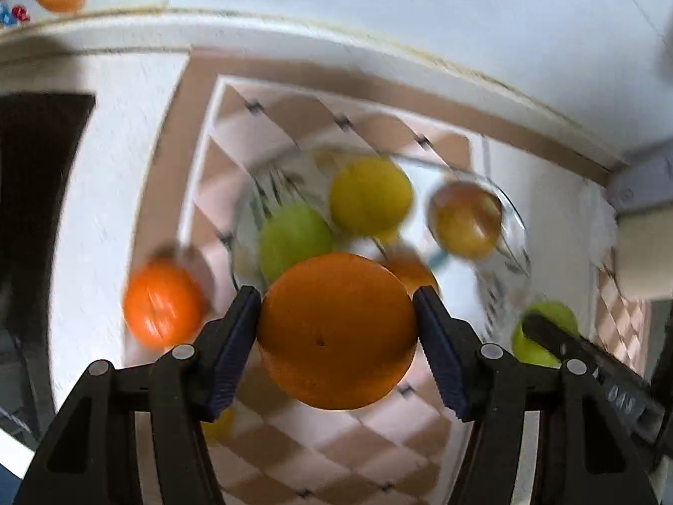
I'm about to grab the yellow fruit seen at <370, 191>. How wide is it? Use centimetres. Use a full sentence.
The yellow fruit seen at <370, 191> has a width of 5.5 cm.
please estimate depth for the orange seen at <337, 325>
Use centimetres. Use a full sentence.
From the lens, the orange seen at <337, 325> is about 8.9 cm away.
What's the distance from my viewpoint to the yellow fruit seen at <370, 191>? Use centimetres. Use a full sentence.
The camera sees the yellow fruit seen at <370, 191> at a depth of 20.1 cm.
